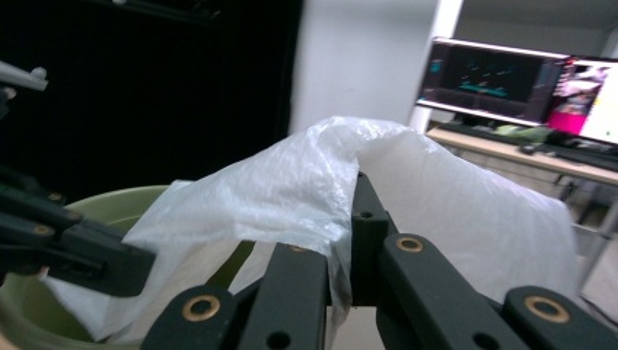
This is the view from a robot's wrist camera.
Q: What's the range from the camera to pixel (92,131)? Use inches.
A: around 43.7 in
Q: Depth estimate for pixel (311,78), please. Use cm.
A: around 181.0 cm
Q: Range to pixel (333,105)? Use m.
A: around 1.819 m
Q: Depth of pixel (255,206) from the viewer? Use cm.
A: around 10.0 cm
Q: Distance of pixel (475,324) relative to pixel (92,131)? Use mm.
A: around 1331 mm
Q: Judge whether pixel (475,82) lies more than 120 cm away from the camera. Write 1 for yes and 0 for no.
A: 1
